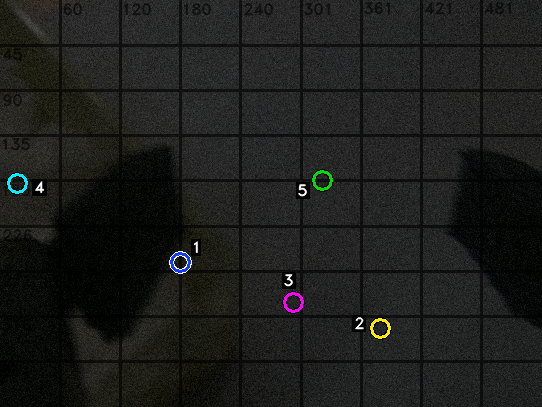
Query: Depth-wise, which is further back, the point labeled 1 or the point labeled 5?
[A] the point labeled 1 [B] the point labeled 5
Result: B
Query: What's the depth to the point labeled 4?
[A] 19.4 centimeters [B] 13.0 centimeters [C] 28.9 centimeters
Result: A
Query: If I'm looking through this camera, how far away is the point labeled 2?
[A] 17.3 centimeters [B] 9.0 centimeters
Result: A
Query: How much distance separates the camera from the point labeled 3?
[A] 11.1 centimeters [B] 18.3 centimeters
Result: B
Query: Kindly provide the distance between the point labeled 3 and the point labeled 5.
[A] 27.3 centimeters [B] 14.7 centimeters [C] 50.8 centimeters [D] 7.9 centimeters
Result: D
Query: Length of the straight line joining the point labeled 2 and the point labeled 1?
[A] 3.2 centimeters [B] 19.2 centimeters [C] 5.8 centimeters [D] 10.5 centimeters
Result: D
